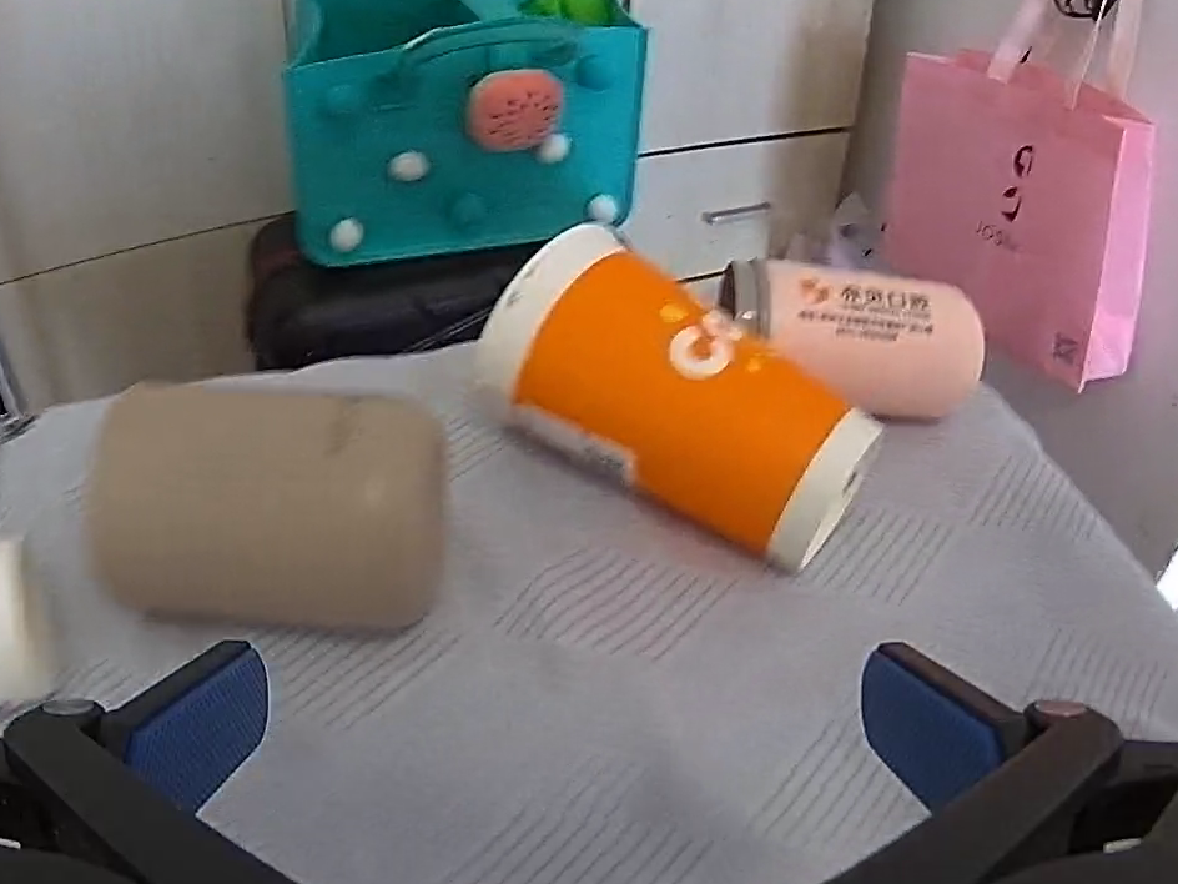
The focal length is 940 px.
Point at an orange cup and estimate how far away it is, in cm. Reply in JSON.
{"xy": [602, 357], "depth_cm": 32.4}
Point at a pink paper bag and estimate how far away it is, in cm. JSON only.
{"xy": [1025, 165], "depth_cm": 79.6}
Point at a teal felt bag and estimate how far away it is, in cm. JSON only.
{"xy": [463, 115], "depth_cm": 70.5}
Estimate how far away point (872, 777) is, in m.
0.267
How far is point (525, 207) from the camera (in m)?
0.789
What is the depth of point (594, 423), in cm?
32.9
